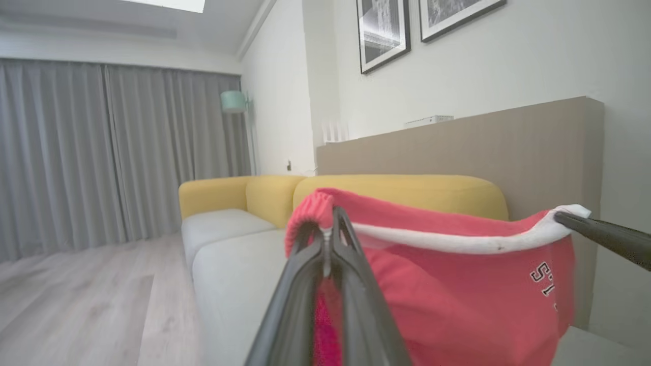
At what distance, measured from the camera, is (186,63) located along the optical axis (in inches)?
121.79

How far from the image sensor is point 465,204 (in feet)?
2.342

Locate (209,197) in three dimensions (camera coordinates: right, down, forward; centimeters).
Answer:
(-119.9, 3.0, 253.9)

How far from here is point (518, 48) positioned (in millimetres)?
978

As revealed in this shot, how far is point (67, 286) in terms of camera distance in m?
1.714

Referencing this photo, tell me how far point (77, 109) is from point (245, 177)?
2.006m

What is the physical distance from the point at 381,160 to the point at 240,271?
88.1cm

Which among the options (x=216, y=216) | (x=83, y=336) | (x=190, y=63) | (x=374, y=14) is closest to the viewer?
(x=83, y=336)

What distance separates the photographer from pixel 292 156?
229.8 cm

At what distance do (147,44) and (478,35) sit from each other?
3.473 metres

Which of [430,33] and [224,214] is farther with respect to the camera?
[224,214]

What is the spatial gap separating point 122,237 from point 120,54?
83.49 inches

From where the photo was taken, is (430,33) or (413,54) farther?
(413,54)

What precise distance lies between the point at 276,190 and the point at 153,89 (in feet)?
8.141

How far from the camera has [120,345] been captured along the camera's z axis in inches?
42.72

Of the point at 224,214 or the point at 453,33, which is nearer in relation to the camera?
the point at 453,33

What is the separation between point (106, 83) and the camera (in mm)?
2740

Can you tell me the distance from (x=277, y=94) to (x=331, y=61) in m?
0.679

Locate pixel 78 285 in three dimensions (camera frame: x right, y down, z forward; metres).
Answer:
(-1.825, 0.669, 1.734)

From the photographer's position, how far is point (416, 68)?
140.7cm

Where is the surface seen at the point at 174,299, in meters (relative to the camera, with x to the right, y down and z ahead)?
(-0.923, 0.638, 1.487)

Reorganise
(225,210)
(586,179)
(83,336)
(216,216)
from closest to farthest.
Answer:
(586,179)
(83,336)
(216,216)
(225,210)

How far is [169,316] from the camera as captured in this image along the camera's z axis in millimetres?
1300
